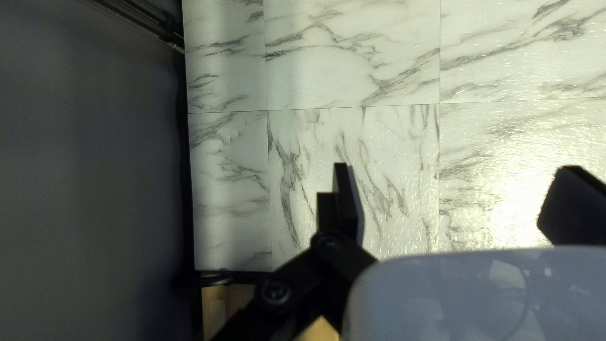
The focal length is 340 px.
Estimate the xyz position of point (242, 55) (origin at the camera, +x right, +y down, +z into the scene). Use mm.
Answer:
(-114, -230, 633)

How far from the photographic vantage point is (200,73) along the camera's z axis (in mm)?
647

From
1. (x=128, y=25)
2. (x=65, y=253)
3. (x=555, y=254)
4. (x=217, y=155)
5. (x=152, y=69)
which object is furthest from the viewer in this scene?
(x=217, y=155)

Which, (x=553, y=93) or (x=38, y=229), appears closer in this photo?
(x=38, y=229)

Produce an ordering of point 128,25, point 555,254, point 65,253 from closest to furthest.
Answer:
point 555,254 → point 65,253 → point 128,25

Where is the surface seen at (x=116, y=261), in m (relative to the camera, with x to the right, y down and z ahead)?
(-0.281, 0.123, 0.510)

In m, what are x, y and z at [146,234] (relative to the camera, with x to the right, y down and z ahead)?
(-0.268, 0.095, 0.580)

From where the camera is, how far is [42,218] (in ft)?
1.281

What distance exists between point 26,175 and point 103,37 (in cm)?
22.2

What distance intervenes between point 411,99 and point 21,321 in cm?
61.8

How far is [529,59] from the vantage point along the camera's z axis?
0.565 metres

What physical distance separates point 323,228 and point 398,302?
4.6 cm

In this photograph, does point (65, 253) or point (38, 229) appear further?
point (65, 253)

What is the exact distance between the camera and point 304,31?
614 millimetres

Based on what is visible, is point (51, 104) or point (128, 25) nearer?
point (51, 104)

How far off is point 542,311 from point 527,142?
24.27 inches

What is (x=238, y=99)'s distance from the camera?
2.105ft

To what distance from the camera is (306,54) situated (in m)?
0.617

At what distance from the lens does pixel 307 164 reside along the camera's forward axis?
0.634 metres

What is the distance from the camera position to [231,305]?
687 millimetres

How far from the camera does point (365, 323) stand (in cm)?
6.6

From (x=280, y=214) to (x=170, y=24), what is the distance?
405 mm

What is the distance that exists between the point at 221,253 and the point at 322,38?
0.447 metres
